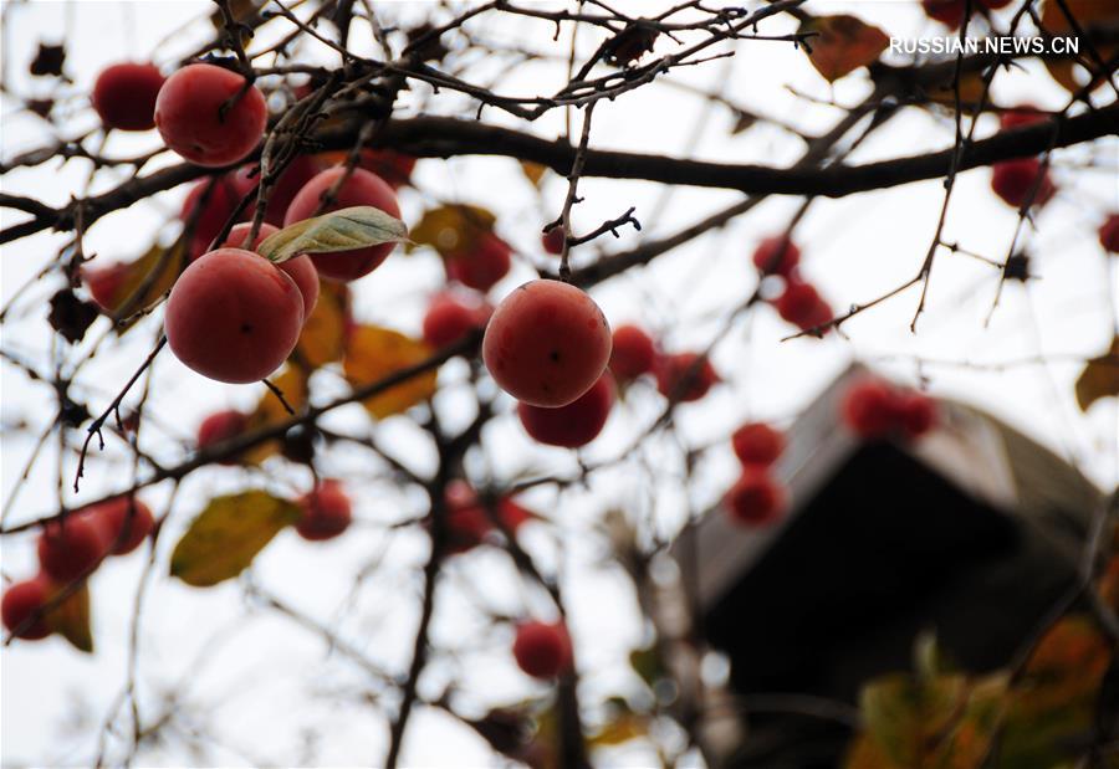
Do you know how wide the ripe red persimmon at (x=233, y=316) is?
6.0 centimetres.
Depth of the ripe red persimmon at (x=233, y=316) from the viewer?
63.5 centimetres.
